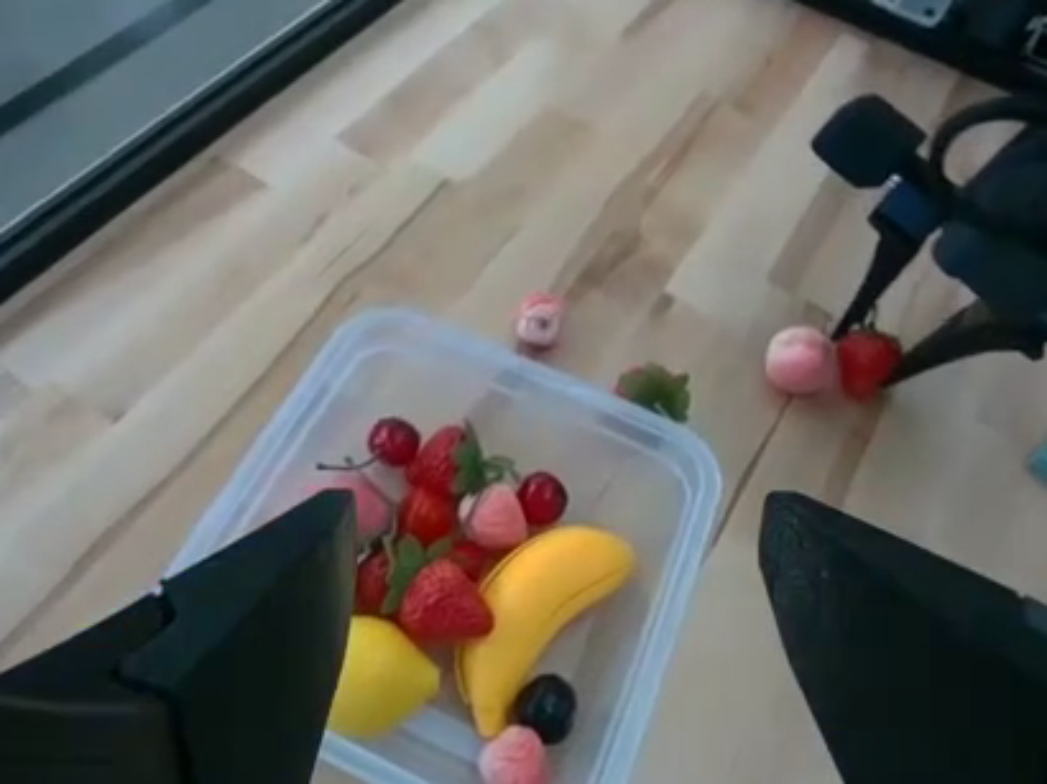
Input: How far should the jaws open to grab the red strawberry at <443, 614>? Tell me briefly.
Output: About 3.5 cm, judging by the image.
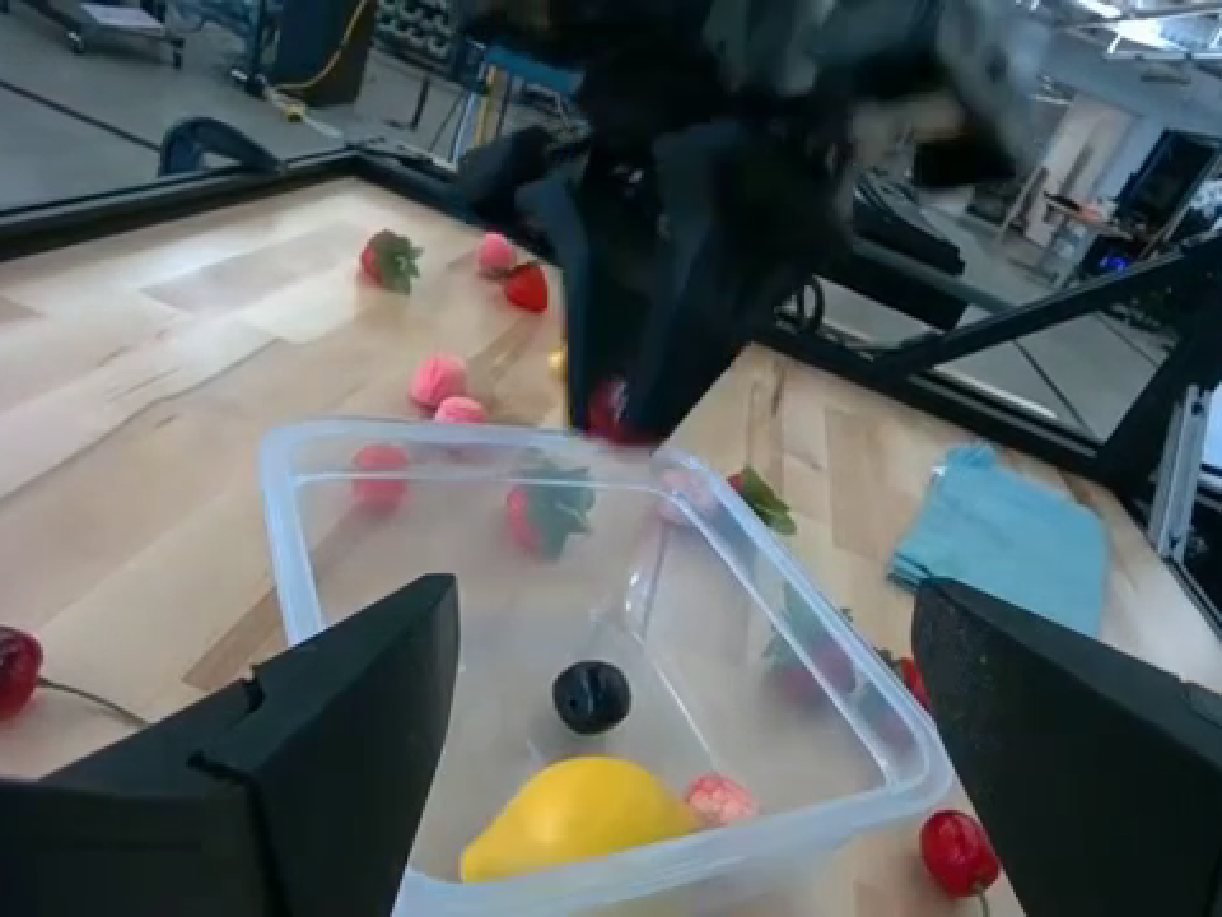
Input: How far should the jaws open to grab the dark berry at <589, 689>? Tell me briefly.
Output: About 2.7 cm, judging by the image.
